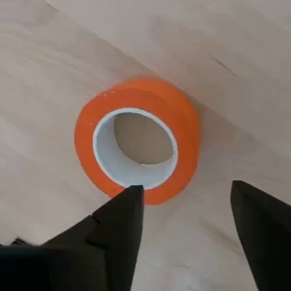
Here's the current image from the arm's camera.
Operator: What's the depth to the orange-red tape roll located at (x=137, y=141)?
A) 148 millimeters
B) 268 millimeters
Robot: A)
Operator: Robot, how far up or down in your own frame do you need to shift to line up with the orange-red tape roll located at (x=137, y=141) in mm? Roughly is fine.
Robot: up by 7 millimeters
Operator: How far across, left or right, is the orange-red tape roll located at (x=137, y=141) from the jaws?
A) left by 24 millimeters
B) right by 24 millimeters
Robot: A)
